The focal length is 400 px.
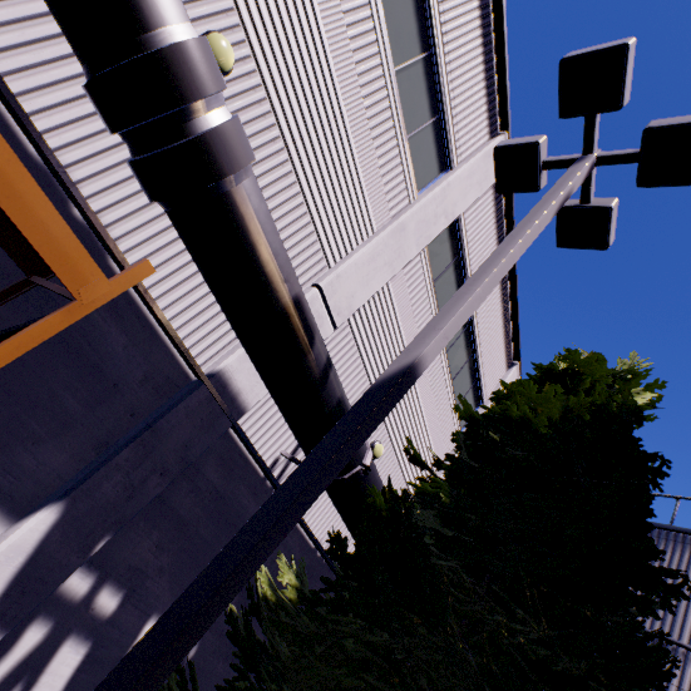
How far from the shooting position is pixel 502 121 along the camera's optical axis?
34.8 feet

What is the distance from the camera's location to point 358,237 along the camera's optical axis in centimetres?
772

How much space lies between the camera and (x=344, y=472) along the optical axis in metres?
6.44

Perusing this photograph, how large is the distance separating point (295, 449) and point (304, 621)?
12.5 ft

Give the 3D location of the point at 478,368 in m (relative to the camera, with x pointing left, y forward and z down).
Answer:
(-4.31, 13.11, 0.75)

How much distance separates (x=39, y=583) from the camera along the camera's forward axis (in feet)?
15.2

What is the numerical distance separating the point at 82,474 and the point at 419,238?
7399 millimetres

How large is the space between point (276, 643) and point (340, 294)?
5.32 meters

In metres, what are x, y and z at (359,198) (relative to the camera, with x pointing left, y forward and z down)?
(-0.25, 7.53, -2.70)

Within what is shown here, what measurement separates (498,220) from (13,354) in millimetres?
11953

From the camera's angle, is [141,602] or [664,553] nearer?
[664,553]

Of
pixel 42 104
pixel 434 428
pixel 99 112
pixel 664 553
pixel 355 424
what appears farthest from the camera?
pixel 434 428

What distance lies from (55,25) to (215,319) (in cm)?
346

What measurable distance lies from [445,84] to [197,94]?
708 cm

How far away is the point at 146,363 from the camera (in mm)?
5250

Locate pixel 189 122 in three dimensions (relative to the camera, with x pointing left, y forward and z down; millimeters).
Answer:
(1373, 3579, -1964)

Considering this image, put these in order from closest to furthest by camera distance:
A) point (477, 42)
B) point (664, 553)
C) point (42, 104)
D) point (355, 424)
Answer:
point (355, 424)
point (664, 553)
point (42, 104)
point (477, 42)

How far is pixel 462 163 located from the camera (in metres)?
9.73

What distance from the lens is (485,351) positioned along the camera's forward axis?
13292 mm

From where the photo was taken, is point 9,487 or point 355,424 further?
point 9,487

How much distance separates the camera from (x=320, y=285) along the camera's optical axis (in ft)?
23.0

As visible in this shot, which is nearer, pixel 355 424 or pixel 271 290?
pixel 355 424

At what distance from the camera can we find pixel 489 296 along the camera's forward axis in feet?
41.3
